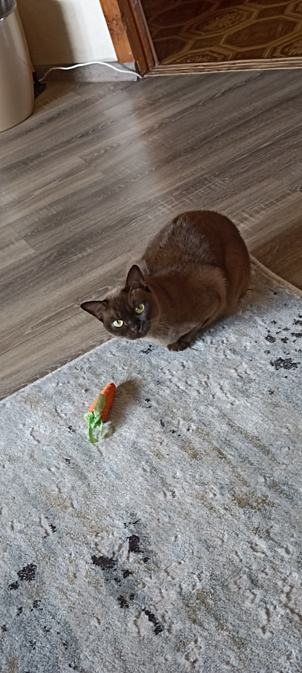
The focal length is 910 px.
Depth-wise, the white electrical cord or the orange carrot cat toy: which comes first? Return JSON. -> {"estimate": "orange carrot cat toy"}
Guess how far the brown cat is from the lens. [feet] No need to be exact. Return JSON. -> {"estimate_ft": 7}
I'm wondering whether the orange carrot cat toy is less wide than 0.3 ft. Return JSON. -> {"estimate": true}
